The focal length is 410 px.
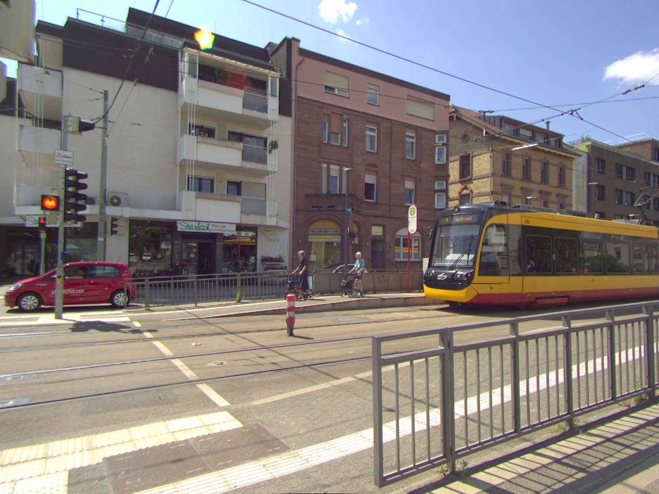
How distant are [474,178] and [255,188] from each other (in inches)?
883

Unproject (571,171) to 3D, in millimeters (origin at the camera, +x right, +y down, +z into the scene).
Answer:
(25863, -7742, 44070)

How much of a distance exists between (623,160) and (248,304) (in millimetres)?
55309

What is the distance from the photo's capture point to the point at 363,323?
9.51 meters

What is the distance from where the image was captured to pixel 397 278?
17.2 metres

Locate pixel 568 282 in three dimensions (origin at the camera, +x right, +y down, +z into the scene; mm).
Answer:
(8628, 1241, 14880)

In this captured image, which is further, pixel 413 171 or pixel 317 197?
pixel 413 171

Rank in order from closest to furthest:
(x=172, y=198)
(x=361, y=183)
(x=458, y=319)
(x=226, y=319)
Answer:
(x=226, y=319) < (x=458, y=319) < (x=172, y=198) < (x=361, y=183)

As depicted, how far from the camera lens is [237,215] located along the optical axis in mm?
21705

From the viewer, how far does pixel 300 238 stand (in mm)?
25803

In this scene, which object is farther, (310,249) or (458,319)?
(310,249)

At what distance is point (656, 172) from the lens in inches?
2173

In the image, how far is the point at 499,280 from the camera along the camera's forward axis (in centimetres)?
1285

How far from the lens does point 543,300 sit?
14.0 metres

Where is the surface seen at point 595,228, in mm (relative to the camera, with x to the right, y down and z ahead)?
(10385, -710, 16124)

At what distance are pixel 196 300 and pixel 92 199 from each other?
29.4 ft

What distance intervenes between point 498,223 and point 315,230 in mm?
14479

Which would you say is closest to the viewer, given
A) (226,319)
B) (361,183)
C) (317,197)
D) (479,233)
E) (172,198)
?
(226,319)

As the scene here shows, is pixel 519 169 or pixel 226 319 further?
pixel 519 169

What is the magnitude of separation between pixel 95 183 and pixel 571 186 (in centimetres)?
4454

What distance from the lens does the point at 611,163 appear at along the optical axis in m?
48.5

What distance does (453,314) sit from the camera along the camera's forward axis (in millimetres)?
11611

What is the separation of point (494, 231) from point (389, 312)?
14.3ft
